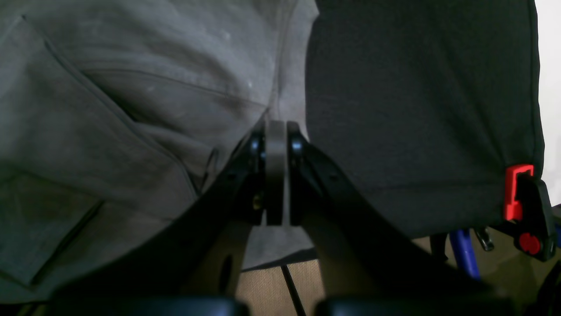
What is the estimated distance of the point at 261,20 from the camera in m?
0.158

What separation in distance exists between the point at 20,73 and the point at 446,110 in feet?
1.001

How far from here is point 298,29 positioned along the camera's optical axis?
0.165 meters

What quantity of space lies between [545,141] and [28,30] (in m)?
0.440

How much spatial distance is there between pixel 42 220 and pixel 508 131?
1.287ft

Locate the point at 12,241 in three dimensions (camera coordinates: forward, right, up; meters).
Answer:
(0.154, -0.176, -0.054)

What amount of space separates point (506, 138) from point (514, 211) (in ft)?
0.258

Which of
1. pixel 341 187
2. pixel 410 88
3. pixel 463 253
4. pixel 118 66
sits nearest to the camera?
pixel 341 187

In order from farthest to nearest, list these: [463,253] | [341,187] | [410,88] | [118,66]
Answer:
[463,253] → [410,88] → [118,66] → [341,187]

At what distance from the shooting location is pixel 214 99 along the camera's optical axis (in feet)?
0.506

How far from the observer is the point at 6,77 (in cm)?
13.4

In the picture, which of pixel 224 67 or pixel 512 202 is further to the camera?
pixel 512 202

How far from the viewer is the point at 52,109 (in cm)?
13.2

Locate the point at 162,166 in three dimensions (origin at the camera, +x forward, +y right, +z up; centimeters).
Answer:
(14.7, -7.3, -0.5)

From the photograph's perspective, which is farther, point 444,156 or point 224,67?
point 444,156

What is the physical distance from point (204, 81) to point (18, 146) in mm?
109

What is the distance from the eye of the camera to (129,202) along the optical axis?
0.502 feet

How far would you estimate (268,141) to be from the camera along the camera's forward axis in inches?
3.58

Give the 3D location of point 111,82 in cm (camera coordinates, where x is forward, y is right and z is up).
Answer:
(13.7, -9.7, 4.4)

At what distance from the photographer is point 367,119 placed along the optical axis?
196 mm

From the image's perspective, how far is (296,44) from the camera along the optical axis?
16.7cm

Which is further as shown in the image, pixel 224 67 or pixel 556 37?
pixel 556 37

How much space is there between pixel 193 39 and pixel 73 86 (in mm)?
71
